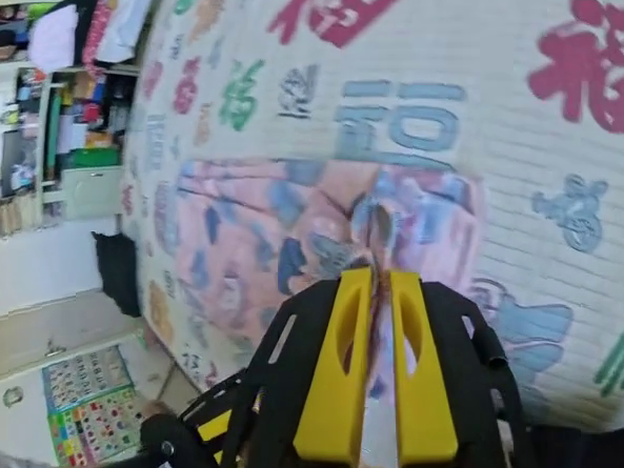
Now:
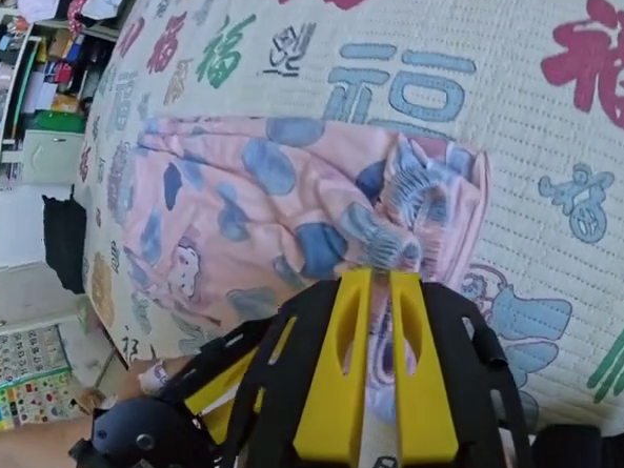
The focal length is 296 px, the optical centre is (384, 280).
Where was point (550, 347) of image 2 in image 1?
[554, 348]
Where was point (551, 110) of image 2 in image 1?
[541, 126]
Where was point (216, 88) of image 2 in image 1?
[239, 132]
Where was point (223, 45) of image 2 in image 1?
[238, 90]
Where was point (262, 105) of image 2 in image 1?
[282, 147]
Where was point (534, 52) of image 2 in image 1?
[519, 67]
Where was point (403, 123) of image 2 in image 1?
[406, 155]
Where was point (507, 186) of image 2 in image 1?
[503, 206]
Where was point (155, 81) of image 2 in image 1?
[182, 123]
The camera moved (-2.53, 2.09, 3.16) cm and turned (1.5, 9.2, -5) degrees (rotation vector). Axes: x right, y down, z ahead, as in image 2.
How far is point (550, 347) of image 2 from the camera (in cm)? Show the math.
In image 1: (554, 348)
Lens distortion: too large to triangulate
Depth ≈ 18.9 cm
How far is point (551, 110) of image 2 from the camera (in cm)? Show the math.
In image 1: (541, 126)
Lens distortion: too large to triangulate
Depth ≈ 16.4 cm
